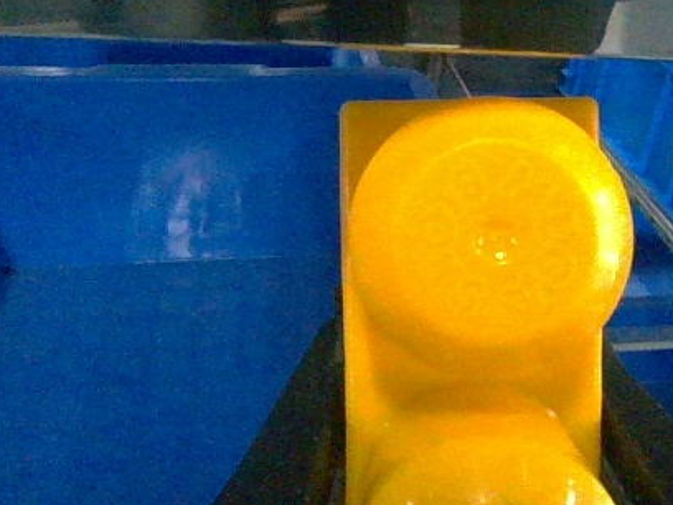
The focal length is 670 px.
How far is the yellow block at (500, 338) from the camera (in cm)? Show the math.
Actual span ~ 2.8 cm
Opposite edges: (343, 339), (602, 338)
Span in pixels = sqrt((602 - 343)**2 + (339 - 338)**2) = 259 px
Depth = focal length * actual span / span in pixels = 670 * 2.8 / 259 = 7.2 cm
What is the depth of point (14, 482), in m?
0.40
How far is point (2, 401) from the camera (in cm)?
44.3
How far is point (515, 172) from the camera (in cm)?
6.5
